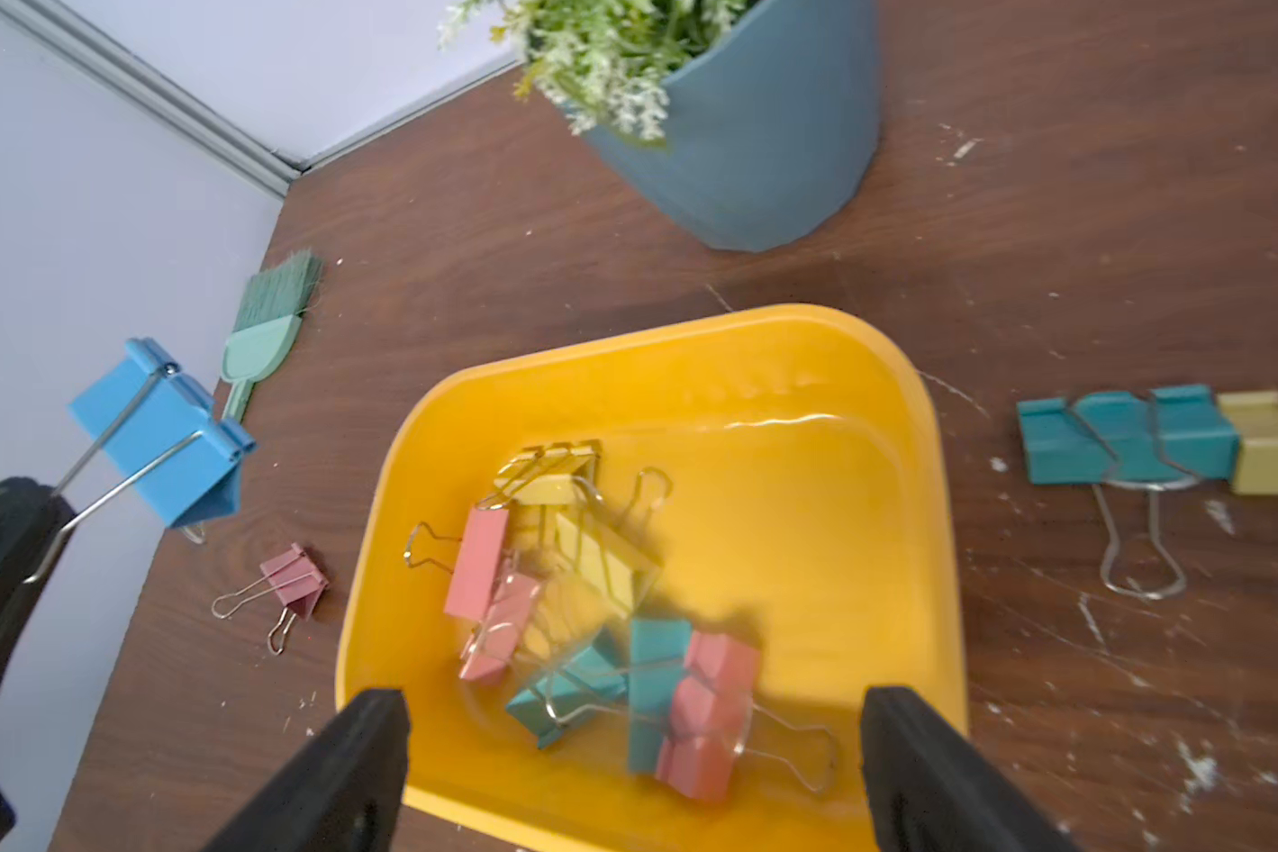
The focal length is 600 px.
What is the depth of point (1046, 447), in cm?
19.8
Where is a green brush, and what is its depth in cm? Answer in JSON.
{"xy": [276, 294], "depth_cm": 60.1}
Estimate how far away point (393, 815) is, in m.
0.091
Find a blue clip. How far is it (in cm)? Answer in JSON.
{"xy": [186, 485], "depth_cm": 16.3}
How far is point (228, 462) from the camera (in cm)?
16.4
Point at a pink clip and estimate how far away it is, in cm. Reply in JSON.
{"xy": [486, 520], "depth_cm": 31.2}
